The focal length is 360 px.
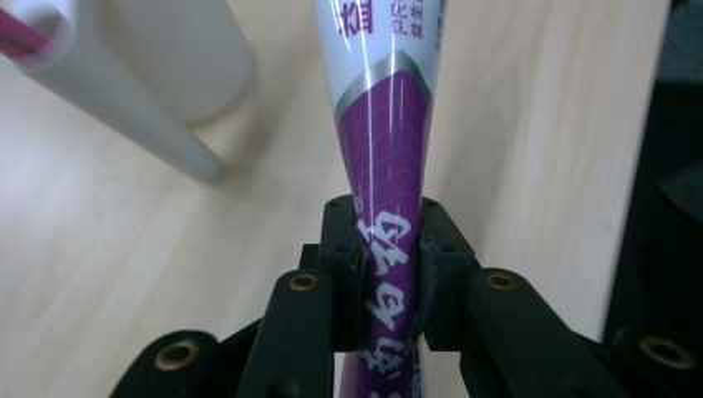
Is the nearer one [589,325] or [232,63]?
[589,325]

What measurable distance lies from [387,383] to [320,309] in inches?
1.43

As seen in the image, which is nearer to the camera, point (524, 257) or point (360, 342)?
point (360, 342)

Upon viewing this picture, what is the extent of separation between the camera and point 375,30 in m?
0.076

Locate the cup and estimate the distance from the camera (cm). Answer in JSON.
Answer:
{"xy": [188, 50], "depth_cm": 16.3}

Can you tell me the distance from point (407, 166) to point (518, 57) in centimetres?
15.2

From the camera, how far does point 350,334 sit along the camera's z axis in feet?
0.264

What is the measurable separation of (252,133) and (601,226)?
6.96 inches

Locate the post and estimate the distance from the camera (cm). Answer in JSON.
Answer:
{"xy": [125, 108], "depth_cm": 12.6}

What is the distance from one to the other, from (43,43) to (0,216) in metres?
0.171

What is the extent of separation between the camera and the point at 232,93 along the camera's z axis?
0.198m

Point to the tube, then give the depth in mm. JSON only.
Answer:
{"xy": [390, 158], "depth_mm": 80}

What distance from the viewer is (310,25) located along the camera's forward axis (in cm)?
22.5

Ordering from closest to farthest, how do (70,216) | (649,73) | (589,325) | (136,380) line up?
1. (136,380)
2. (589,325)
3. (649,73)
4. (70,216)

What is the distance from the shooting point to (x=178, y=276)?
178 mm

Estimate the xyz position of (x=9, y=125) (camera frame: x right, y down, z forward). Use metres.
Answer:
(-0.227, -0.049, 0.237)

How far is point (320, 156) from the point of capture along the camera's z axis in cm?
18.9

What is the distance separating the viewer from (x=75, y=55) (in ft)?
0.342

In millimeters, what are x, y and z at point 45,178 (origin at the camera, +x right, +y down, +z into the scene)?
(-184, -13, 215)

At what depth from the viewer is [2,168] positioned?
0.733ft
